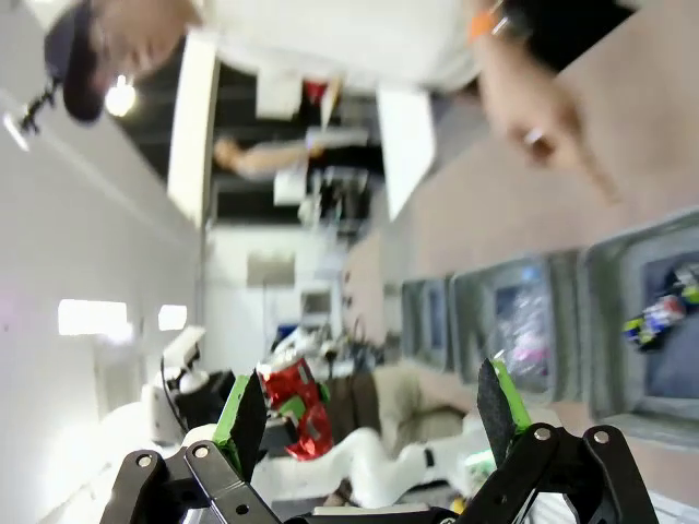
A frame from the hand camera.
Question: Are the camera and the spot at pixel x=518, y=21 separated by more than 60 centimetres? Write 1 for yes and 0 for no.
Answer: 0

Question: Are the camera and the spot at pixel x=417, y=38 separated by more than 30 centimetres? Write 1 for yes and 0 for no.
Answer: 1

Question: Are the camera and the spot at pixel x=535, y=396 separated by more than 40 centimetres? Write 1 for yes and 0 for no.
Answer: 1

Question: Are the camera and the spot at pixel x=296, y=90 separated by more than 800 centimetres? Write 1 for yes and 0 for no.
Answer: 0

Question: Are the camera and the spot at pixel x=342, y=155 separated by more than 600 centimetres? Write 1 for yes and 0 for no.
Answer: 0

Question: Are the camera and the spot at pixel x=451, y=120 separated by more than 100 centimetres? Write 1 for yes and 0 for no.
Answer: 1

